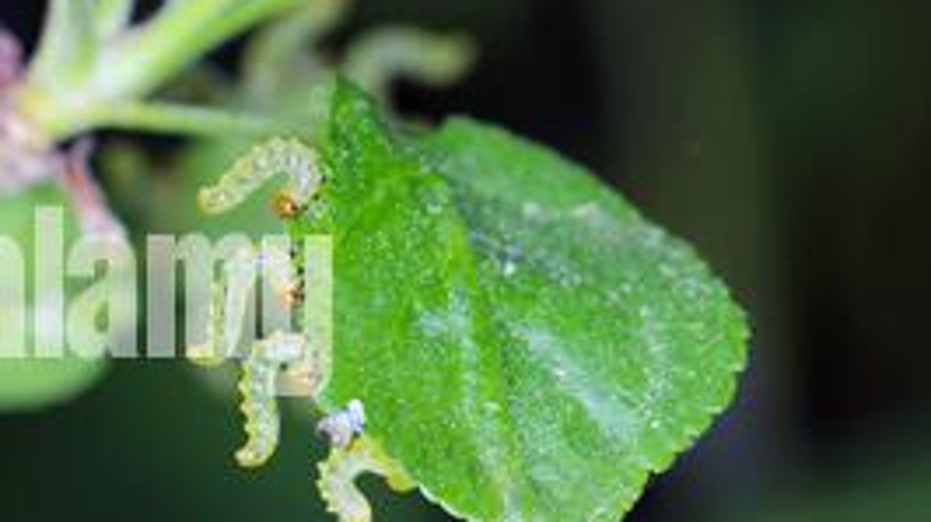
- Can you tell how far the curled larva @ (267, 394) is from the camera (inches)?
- Estimated at 9.6 in.
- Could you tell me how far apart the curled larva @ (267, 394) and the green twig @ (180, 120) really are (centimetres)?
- My estimate is 3.0 cm.
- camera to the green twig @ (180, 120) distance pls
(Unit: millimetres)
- Depth: 268 mm.
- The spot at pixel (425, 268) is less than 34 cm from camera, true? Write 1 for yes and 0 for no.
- 1
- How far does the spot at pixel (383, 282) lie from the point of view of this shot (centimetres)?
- It's about 24.4 cm away.
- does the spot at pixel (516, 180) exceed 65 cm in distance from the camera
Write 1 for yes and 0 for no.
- 0
